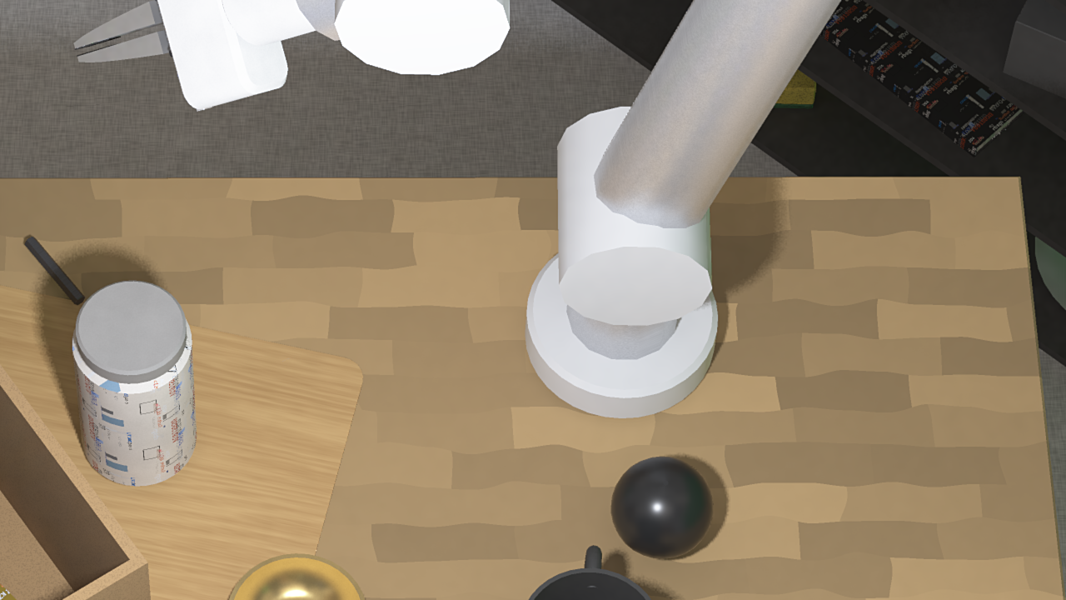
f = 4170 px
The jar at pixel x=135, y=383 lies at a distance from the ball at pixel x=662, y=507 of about 1.1 ft.
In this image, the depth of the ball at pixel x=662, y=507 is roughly 8.8 ft.
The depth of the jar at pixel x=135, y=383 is 8.6 ft.
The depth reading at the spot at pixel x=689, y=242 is 8.6 ft.
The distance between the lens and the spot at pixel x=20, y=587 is 8.8 ft.
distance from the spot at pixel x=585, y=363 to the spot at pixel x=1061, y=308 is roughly 3.3 ft
